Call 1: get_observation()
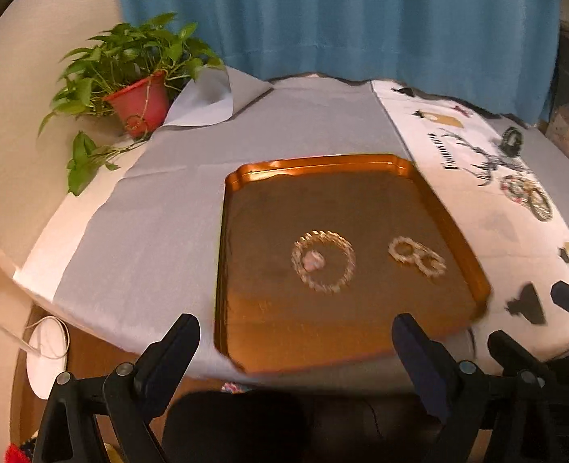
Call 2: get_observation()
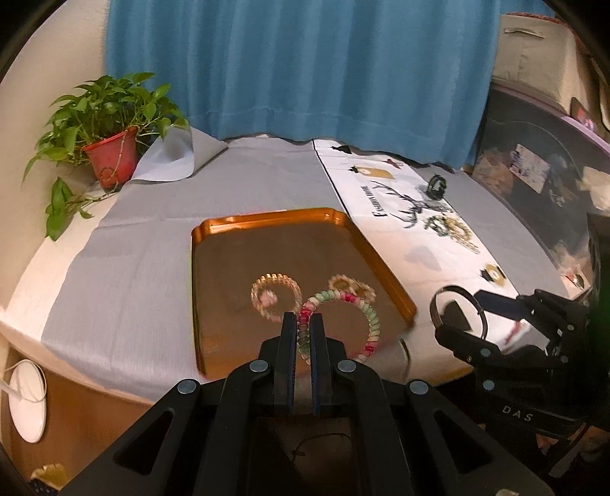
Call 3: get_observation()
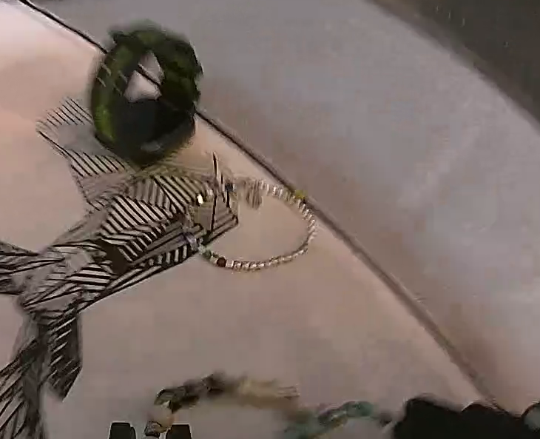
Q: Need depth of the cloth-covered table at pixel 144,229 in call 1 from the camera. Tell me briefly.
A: 29.2 cm, roughly.
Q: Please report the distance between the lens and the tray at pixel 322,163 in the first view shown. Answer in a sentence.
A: That's 32.7 cm.
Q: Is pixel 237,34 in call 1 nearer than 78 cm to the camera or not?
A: Yes
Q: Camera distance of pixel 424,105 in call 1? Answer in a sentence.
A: That's 49.3 cm.
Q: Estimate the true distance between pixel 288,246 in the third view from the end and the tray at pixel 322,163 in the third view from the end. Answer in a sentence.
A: It comes to 14.1 cm.
